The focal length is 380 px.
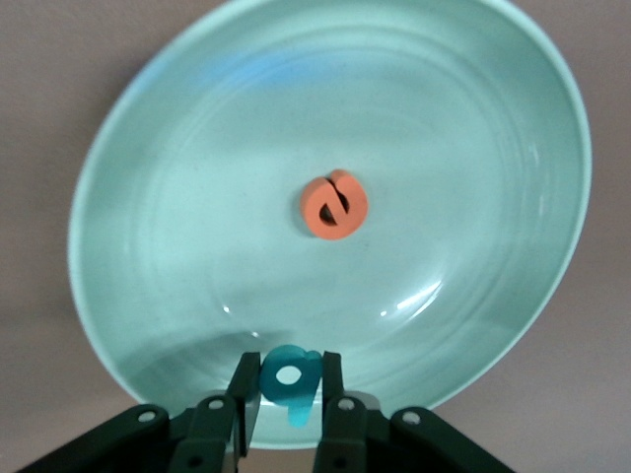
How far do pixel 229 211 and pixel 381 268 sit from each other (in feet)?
0.237

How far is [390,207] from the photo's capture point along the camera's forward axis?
0.522 feet

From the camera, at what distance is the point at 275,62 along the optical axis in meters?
0.119

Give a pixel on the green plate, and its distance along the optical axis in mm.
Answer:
(178, 148), 125 mm

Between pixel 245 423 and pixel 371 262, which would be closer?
pixel 245 423

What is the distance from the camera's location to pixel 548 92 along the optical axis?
0.134 meters

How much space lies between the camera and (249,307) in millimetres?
164

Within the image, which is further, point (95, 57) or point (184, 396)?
point (184, 396)

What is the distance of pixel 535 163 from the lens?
155mm

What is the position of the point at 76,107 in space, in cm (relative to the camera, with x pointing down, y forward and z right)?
(-4.2, 12.1, -7.7)

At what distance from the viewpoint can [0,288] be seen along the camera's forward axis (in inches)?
5.58

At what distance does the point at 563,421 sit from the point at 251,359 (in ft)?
0.888

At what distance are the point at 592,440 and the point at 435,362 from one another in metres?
0.227

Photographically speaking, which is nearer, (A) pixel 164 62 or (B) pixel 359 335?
(A) pixel 164 62

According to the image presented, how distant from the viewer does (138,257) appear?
13.4 centimetres

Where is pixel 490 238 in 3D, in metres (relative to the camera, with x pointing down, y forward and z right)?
(0.000, 0.176, 0.080)

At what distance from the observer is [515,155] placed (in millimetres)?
155

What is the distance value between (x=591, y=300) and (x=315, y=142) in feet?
0.664
